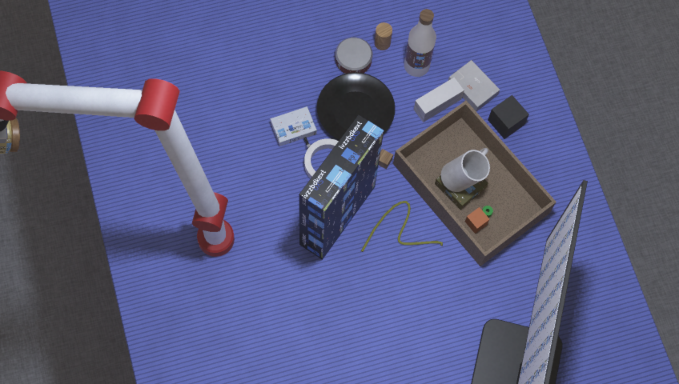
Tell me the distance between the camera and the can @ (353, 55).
2.62 m
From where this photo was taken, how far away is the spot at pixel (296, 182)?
2.55 m
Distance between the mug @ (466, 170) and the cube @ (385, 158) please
0.18 m
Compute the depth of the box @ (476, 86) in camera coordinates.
2.61 m
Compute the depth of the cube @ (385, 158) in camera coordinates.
2.54 m
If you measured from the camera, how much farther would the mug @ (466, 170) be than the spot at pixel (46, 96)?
0.60 m
